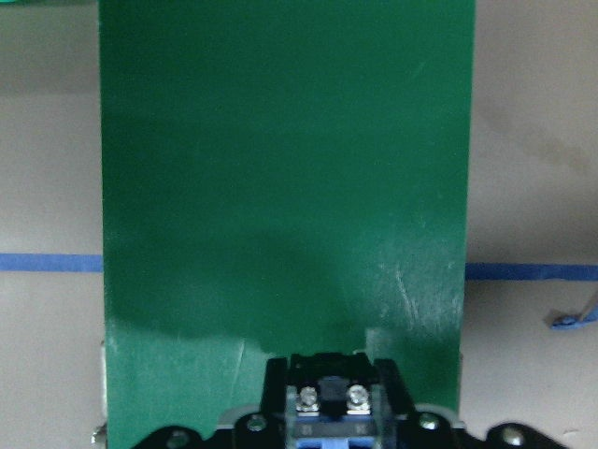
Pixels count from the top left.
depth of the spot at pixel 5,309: 245 mm
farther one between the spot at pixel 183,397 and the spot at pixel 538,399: the spot at pixel 538,399
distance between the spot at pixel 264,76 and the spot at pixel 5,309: 202 mm
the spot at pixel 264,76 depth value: 170 mm
